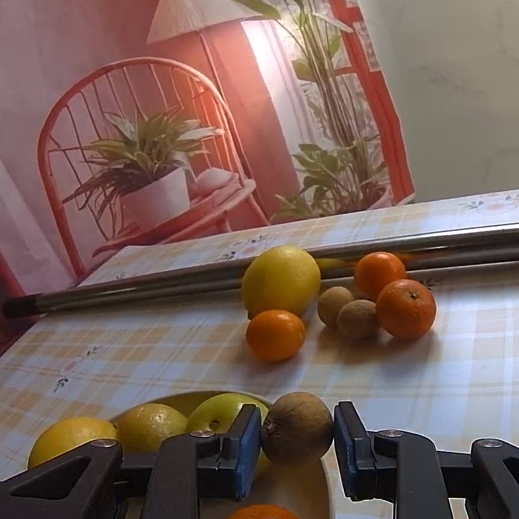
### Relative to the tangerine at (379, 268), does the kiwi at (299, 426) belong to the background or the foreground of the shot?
the foreground

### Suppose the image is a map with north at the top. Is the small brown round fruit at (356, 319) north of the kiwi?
yes

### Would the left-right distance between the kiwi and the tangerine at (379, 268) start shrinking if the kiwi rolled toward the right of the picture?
yes

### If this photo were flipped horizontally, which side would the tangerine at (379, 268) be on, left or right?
left

